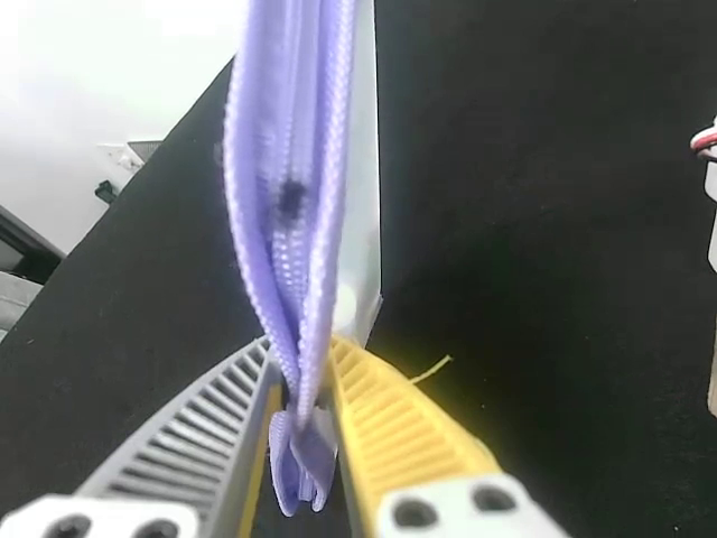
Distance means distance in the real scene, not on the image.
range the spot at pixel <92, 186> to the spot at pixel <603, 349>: 1490 millimetres
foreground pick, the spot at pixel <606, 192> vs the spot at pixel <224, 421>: the spot at pixel <224, 421>
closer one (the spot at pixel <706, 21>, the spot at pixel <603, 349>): the spot at pixel <603, 349>
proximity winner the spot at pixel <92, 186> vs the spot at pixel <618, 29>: the spot at pixel <618, 29>
